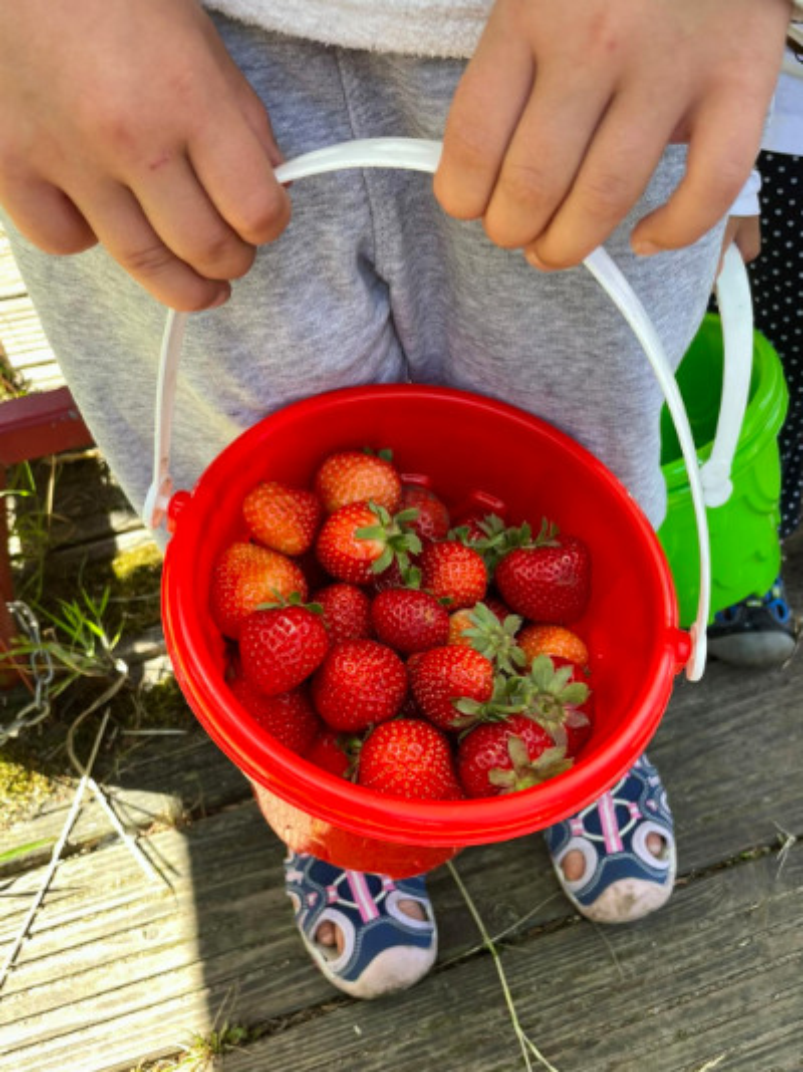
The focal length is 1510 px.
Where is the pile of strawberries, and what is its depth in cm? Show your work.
Pixel: (404, 635)
Opposite edges: (231, 547), (589, 727)
Size in pixels = sqrt((589 - 231)**2 + (727 - 547)**2) = 401 px
Real size ~ 14.7 cm
Depth = focal length * real size / size in pixels = 1510 * 14.7 / 401 = 55.4 cm
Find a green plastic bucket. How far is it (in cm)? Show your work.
Pixel: (747, 474)
Opposite edges: (711, 615), (719, 322)
Size in pixels = sqrt((719 - 711)**2 + (615 - 322)**2) = 293 px
Real size ~ 13.1 cm
Depth = focal length * real size / size in pixels = 1510 * 13.1 / 293 = 67.5 cm
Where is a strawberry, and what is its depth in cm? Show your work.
Pixel: (508, 757)
Opposite edges: (458, 765), (563, 749)
Size in pixels = sqrt((563 - 458)**2 + (765 - 749)**2) = 106 px
Real size ~ 3.7 cm
Depth = focal length * real size / size in pixels = 1510 * 3.7 / 106 = 52.7 cm
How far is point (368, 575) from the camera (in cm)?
57.0
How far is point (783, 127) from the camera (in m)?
0.57
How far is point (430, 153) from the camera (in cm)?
42.4
